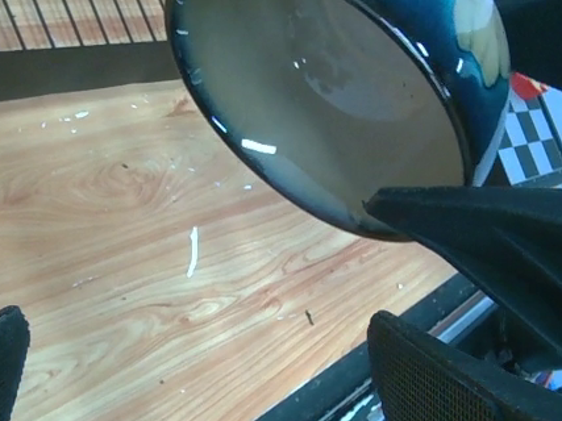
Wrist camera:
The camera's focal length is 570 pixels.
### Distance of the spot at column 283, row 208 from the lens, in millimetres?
About 419 millimetres.

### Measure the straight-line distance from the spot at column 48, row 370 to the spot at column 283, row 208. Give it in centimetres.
Straight line: 20.8 centimetres.

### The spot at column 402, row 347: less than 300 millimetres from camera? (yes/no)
Yes.

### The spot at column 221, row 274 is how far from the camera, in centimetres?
That's 36.2 centimetres.

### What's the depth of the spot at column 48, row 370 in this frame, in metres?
About 0.267 metres from the camera.

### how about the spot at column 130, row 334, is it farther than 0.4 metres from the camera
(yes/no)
No.

